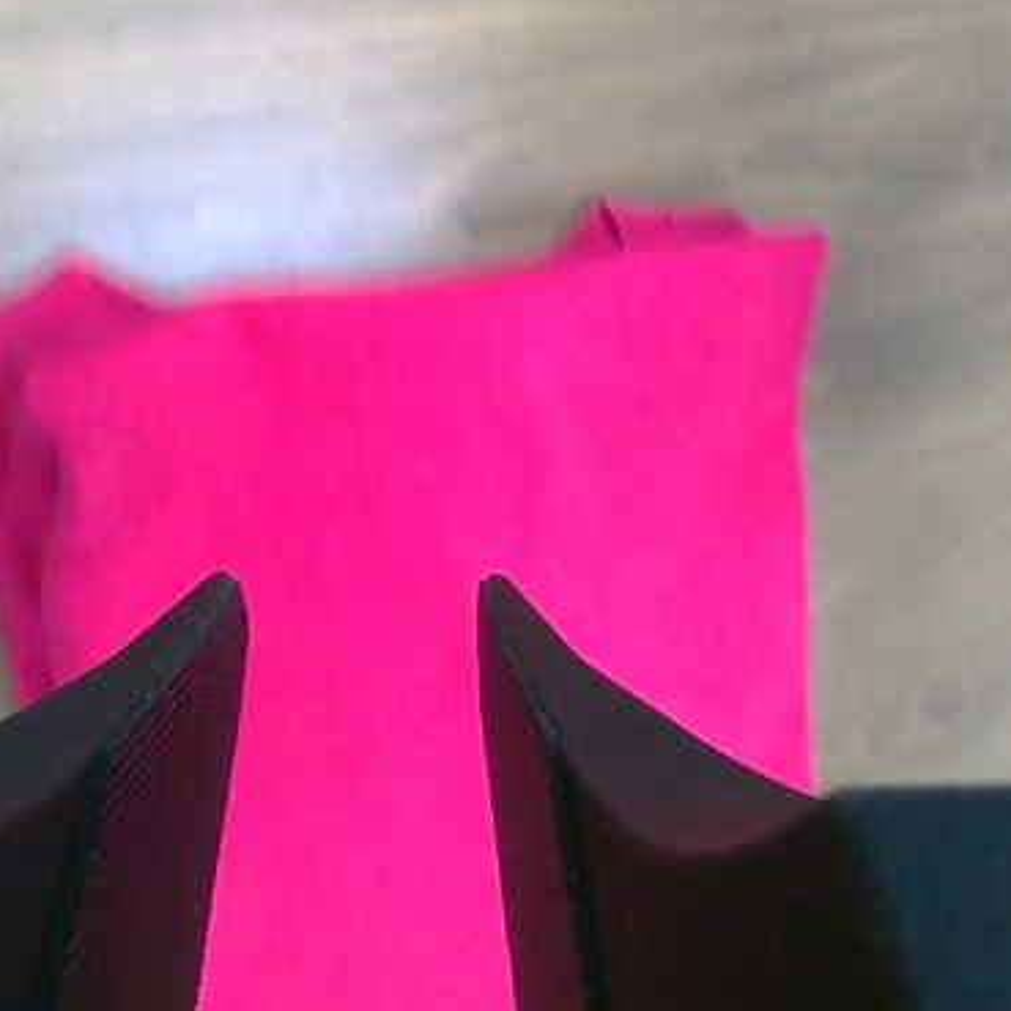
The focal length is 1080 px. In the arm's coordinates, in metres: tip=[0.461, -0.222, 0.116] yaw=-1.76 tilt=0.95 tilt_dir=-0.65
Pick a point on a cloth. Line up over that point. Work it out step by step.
Cloth: at (571, 423)
Going straight down, the gripper lands at: (143, 514)
Offset right in the picture ~ 0.117 m
Offset up in the picture ~ 0.016 m
Picture right, in the arm's axes = (cos(yaw), sin(yaw)) = (cos(-1.76), sin(-1.76)) = (-0.188, -0.982)
Picture up, in the arm's axes = (-sin(yaw), cos(yaw)) = (0.982, -0.188)
Move = offset right * picture right + offset up * picture up = 0.117 * (-0.188, -0.982) + 0.016 * (0.982, -0.188) = (-0.006, -0.118) m
Target = tip + move = (0.461, -0.222) + (-0.006, -0.118) = (0.455, -0.340) m
Distance to move = sqrt((-0.006)**2 + (-0.118)**2) = 0.118 m
Already lined up (within 0.02 m)? 0.118 >= 0.02, so no
